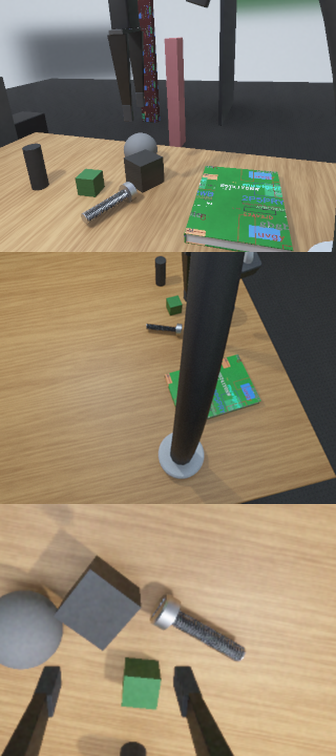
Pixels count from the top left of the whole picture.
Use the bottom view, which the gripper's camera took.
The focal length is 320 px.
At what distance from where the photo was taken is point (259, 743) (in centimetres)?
38.0

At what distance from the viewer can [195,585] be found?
0.968 ft

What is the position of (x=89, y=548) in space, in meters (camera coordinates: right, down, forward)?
(-0.069, -0.071, 0.270)

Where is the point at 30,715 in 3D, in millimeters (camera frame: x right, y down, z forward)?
(-55, 34, 127)

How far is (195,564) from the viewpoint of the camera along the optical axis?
28.7cm

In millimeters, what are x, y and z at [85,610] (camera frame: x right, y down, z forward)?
(-64, -15, 243)

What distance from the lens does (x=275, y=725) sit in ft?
1.218

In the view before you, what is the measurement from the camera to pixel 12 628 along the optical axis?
0.228 meters

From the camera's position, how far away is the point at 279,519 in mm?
278

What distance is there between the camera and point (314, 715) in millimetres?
369

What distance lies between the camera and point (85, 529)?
0.860 ft

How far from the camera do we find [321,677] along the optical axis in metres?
0.350
